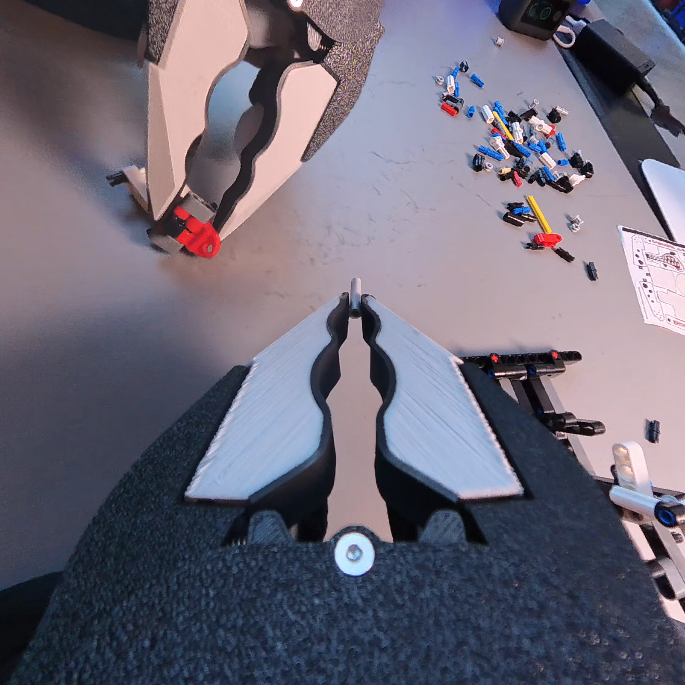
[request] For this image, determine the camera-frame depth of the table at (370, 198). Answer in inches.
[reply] Approx. 9.7 inches.
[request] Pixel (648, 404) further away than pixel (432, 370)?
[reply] Yep.
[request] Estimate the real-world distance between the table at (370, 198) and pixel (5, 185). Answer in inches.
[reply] Approx. 8.0 inches.
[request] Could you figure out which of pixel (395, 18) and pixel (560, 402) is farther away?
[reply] Pixel (395, 18).
